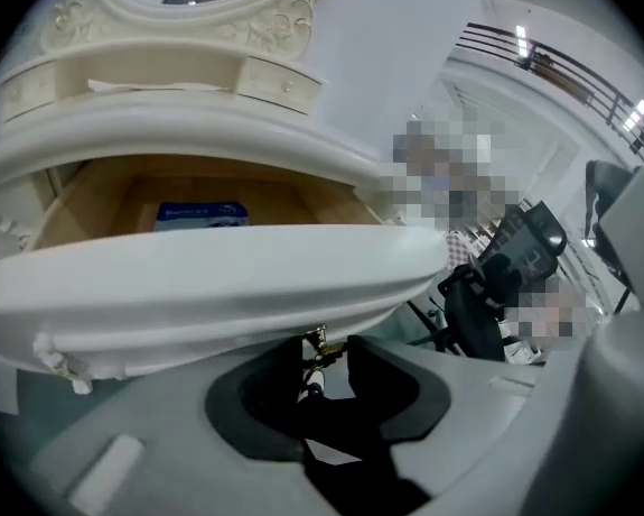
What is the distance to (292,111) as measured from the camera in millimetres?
301

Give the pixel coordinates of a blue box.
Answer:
[199,213]

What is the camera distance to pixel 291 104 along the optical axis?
0.959 ft

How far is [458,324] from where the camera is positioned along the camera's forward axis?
0.620m

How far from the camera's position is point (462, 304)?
2.216 ft

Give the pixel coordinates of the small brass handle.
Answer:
[322,348]

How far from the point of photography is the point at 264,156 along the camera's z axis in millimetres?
110

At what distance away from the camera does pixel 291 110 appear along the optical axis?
30.2 cm

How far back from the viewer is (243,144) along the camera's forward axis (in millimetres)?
95
